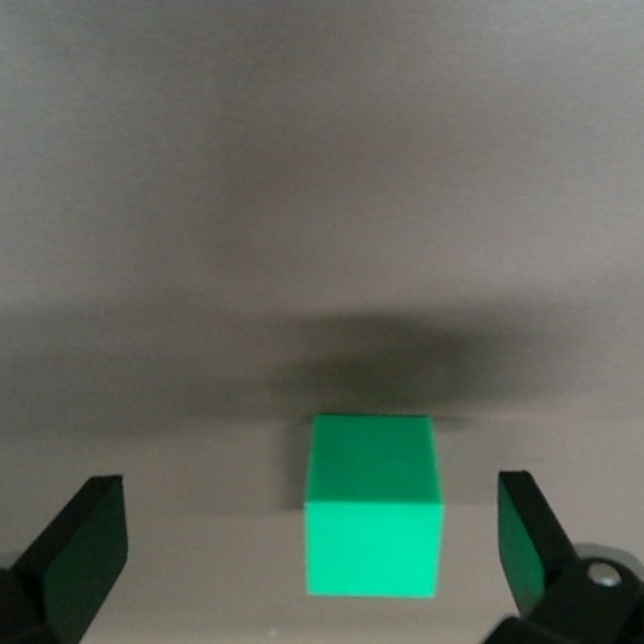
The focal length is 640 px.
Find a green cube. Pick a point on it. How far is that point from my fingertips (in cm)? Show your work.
Where the fingertips would meet: at (313, 484), depth: about 16.4 cm
Green cube: at (374, 508), depth: about 15.9 cm
Forward = object depth - fingertip depth = 15.9 - 16.4 = -0.5 cm
Right of the fingertips: about 1.6 cm
Down from the fingertips: about 0.4 cm
Total distance = sqrt(forward^2 + right^2 + down^2) = sqrt((-0.5)^2 + 1.6^2 + 0.4^2) = 1.7 cm
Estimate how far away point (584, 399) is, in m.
0.19
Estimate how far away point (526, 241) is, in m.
0.17
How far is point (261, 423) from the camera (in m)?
0.19
